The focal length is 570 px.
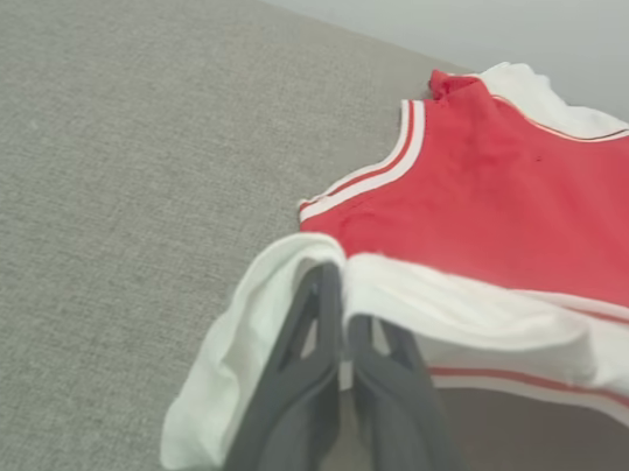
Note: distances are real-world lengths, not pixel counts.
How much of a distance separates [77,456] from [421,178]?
20.7 centimetres

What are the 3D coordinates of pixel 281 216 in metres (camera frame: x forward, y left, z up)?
(0.277, 0.015, 0.010)

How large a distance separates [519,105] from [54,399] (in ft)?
1.098

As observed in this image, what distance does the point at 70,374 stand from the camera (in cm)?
20.7

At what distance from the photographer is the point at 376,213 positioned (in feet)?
0.915

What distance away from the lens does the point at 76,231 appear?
0.816ft

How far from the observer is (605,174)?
1.117 feet

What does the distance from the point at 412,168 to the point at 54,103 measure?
0.192m

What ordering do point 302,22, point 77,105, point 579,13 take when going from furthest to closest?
point 579,13, point 302,22, point 77,105

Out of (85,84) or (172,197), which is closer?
(172,197)

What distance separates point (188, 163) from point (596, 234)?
215mm

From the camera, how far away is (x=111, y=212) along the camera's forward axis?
259 millimetres

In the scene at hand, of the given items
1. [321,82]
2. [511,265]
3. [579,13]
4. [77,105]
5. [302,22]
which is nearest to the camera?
[511,265]

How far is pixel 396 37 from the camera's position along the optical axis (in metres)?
0.663

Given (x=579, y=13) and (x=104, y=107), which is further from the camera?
(x=579, y=13)

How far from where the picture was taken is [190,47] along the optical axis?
0.384 meters

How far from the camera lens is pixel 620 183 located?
337 mm

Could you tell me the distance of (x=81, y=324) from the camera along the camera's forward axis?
0.219m

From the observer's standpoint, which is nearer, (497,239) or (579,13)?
(497,239)

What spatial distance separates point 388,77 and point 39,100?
22.6 cm

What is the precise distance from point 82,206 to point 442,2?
0.505 metres

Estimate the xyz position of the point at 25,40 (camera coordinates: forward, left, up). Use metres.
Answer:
(0.348, 0.168, 0.114)

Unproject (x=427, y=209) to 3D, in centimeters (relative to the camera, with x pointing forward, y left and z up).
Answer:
(28.7, -5.8, 1.4)
